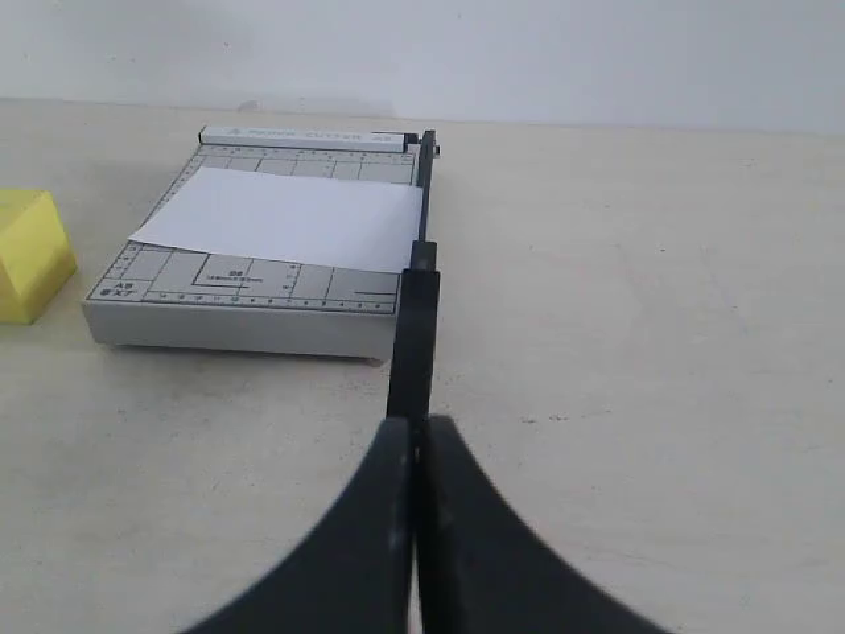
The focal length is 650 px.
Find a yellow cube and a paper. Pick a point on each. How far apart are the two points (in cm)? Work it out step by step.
Yellow cube: pixel (36, 256), depth ~ 40.4 cm
Paper: pixel (359, 225), depth ~ 43.2 cm
Difference across the image ~ 19.7 cm
Depth difference = 43.2 - 40.4 = 2.8 cm
Straight-line distance = sqrt(difference across the image**2 + depth difference**2) = sqrt(19.7**2 + 2.8**2) = 19.9 cm
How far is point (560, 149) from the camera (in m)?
0.613
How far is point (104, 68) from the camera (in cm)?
66.4
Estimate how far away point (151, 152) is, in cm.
59.7
